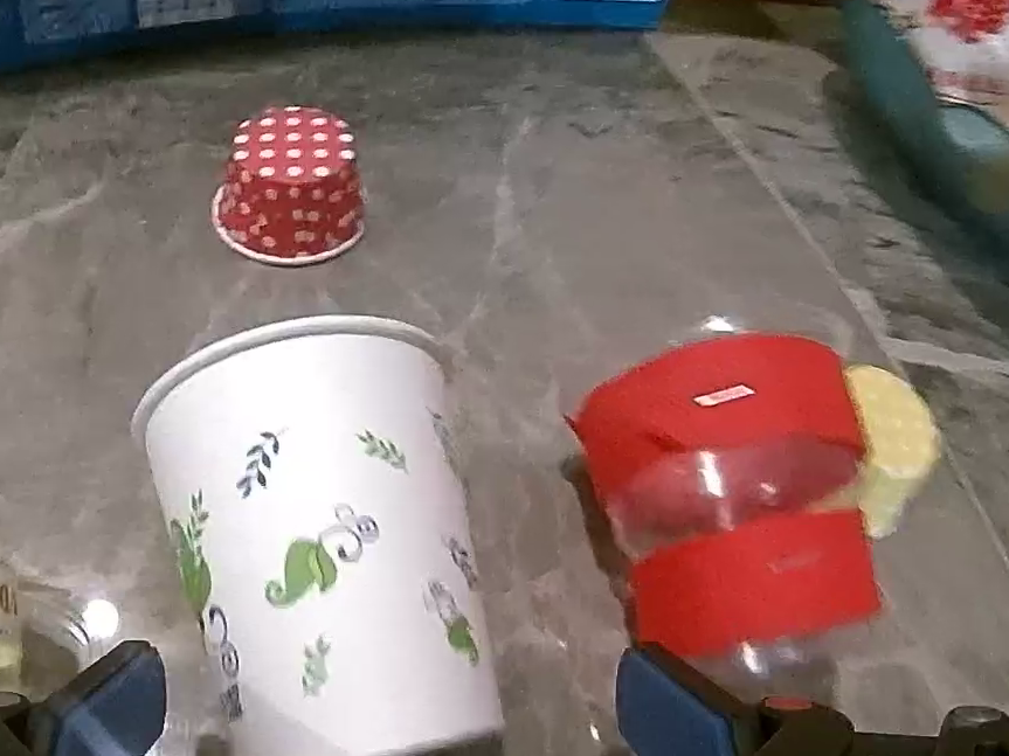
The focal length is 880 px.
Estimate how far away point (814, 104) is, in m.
0.346
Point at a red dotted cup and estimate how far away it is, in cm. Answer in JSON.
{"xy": [291, 186], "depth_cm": 24.0}
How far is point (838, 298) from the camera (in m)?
0.280
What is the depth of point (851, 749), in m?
0.088
